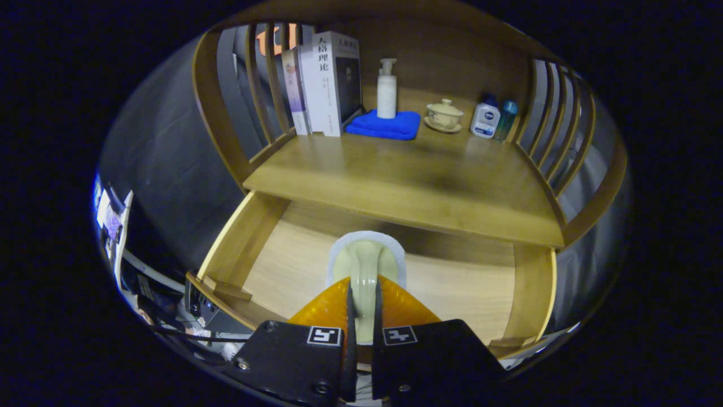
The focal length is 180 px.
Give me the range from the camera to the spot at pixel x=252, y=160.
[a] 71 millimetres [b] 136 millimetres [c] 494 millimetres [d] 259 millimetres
[d]
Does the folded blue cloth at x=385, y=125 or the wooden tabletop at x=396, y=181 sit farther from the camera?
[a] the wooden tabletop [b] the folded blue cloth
[b]
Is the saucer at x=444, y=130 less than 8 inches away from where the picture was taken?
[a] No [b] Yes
[a]
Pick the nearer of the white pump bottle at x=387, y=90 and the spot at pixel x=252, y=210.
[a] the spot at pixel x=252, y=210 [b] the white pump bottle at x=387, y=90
[a]
